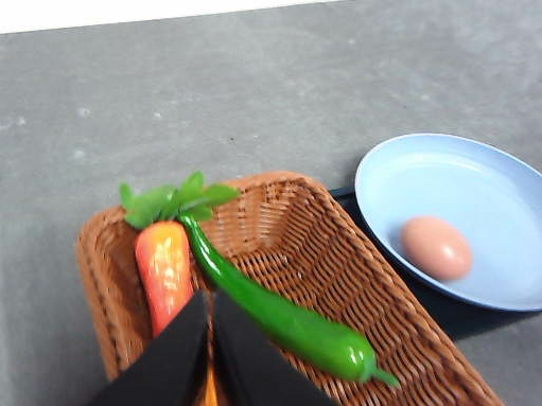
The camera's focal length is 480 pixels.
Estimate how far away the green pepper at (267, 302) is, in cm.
31.4
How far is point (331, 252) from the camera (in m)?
0.37
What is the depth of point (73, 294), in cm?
37.5
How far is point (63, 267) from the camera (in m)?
0.39
